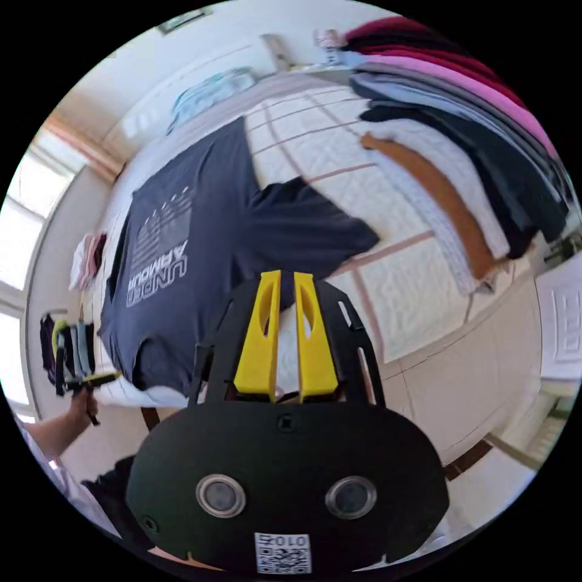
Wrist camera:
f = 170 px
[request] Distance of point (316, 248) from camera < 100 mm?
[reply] no
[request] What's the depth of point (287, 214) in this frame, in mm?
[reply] 267 mm
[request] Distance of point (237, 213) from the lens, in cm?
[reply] 29.4 cm
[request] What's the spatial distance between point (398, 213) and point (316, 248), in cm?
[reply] 15.2 cm
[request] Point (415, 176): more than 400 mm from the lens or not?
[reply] no
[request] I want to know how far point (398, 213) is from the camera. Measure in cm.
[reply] 22.4 cm
